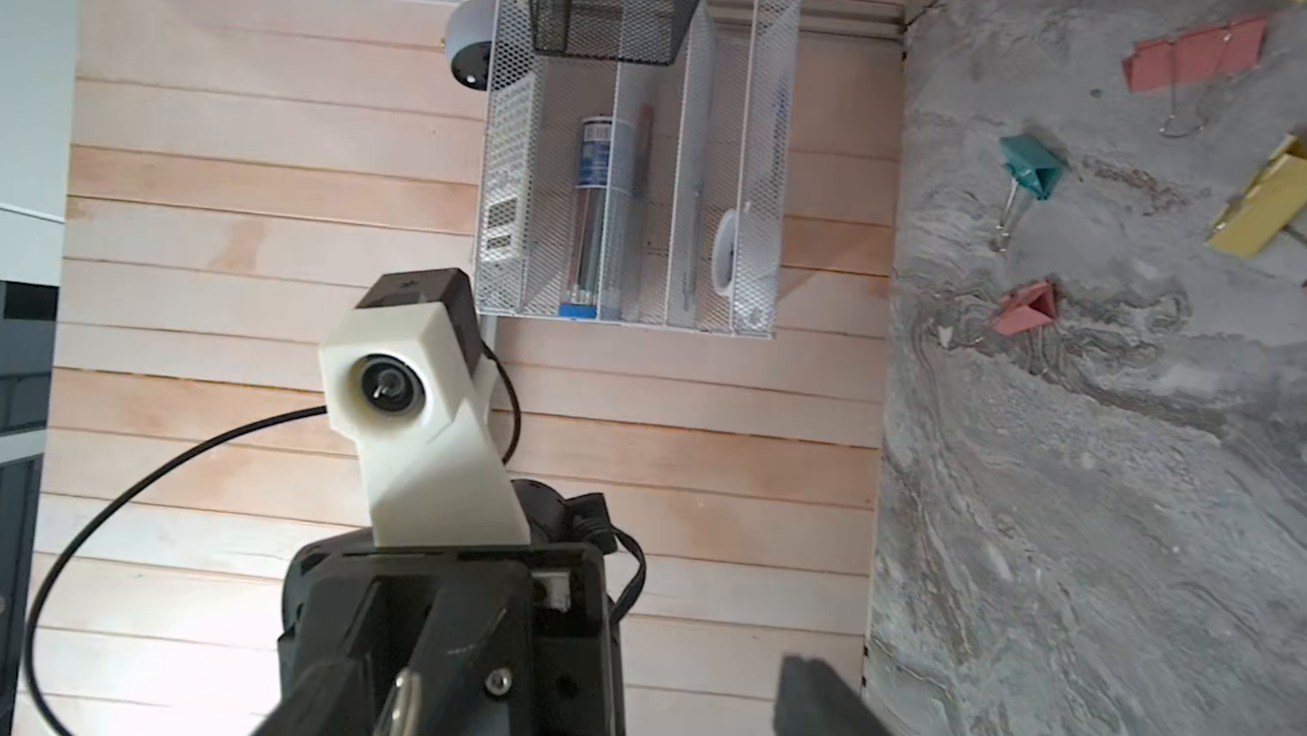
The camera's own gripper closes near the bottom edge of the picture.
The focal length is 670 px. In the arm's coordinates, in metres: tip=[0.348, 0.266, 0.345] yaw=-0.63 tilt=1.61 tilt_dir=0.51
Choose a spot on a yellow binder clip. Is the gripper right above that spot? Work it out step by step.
Yellow binder clip: at (1299, 169)
Going straight down, the gripper lands: right of the picture
Error right in the picture ≈ 0.137 m (as if seen from straight overhead; perspective puts the point's pixel left of the landing spot)
Error up in the picture ≈ 0.213 m
Picture right, in the arm's axes = (cos(yaw), sin(yaw)) = (cos(-0.63), sin(-0.63)) = (0.808, -0.589)
Picture up, in the arm's axes = (-sin(yaw), cos(yaw)) = (0.589, 0.808)
Move = error right · picture right + error up · picture up = 0.137 · (0.808, -0.589) + 0.213 · (0.589, 0.808) = (0.236, 0.091) m
Goal = tip + move = (0.348, 0.266) + (0.236, 0.091) = (0.584, 0.357) m
Length of the move = √(0.236² + 0.091²) = 0.253 m
Lined up (within 0.02 m)? 0.253 ≥ 0.02, so no
